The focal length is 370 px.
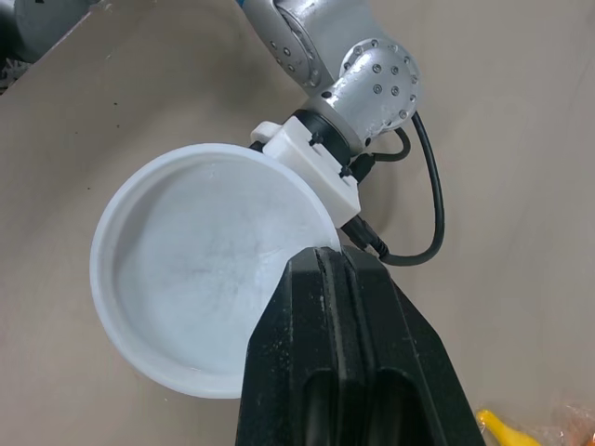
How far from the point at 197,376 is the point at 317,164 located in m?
0.103

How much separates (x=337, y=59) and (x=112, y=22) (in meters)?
0.153

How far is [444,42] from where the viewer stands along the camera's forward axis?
32.3 cm

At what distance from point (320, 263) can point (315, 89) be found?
167 mm

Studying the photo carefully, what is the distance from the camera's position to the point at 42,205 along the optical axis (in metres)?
0.213

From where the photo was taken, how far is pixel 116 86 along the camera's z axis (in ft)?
0.764

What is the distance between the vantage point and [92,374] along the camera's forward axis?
0.213m

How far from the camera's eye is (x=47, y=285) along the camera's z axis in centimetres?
21.0

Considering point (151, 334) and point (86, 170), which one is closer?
point (151, 334)

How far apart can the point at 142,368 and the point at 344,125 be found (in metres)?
0.153

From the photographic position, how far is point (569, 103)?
0.379 metres

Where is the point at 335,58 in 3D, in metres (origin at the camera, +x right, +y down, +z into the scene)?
(0.020, -0.093, 0.202)

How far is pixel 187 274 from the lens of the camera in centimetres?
10.8

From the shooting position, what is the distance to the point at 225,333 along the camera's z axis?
10.7cm

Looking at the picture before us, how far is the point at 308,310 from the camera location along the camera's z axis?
65mm

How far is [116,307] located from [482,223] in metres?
0.307

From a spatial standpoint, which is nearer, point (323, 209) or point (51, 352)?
point (323, 209)

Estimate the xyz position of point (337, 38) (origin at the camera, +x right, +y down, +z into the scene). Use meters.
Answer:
(0.021, -0.104, 0.201)

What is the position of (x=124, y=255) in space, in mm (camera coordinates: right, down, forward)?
(-48, 8, 98)

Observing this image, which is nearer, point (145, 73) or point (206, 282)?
point (206, 282)

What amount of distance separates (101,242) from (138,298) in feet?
0.061
